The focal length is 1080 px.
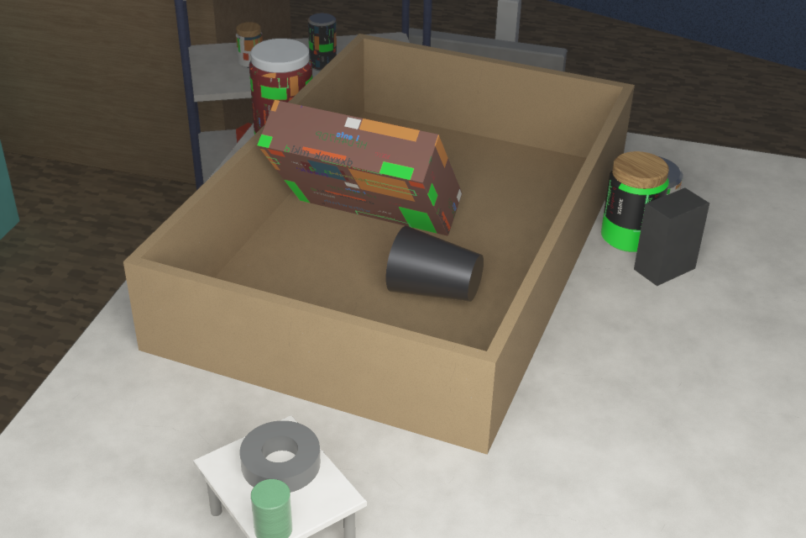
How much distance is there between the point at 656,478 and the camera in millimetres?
1041

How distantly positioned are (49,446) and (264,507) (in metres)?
0.309

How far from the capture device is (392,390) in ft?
3.488

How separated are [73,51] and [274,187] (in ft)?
5.925

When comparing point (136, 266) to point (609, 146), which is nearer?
point (136, 266)

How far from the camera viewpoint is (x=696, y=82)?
3670 mm

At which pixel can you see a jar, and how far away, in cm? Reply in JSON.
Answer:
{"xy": [631, 197], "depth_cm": 128.7}

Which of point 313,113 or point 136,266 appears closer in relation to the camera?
point 136,266

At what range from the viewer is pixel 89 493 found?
3.335 feet

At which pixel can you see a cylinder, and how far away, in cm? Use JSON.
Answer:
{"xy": [271, 509], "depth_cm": 86.5}

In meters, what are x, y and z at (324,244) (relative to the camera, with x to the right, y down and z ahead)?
(-0.097, -0.031, 1.339)

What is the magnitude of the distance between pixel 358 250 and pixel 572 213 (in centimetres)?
27.5

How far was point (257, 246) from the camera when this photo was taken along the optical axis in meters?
1.332

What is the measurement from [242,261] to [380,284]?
0.173m

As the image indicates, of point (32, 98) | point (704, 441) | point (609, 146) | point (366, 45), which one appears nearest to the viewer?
point (704, 441)

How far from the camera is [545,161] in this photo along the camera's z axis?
1504 millimetres

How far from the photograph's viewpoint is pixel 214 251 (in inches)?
49.80

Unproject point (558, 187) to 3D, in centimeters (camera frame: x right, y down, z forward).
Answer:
(20.9, -11.0, 145.2)

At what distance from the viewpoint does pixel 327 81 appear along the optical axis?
1.458 meters
